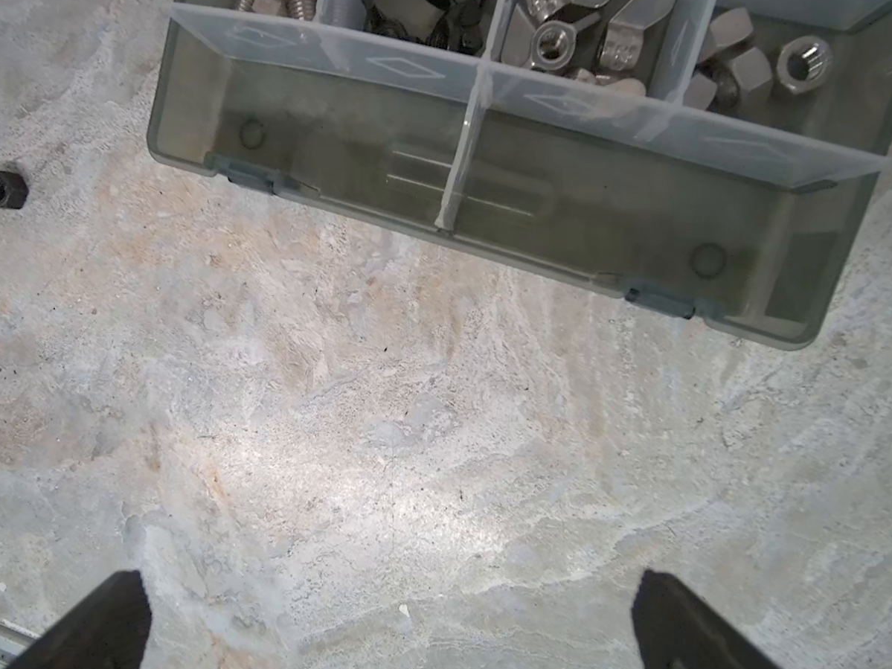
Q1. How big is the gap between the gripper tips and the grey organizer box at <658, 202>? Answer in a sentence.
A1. The grey organizer box at <658, 202> lies roughly 21.8 cm from the fingertips.

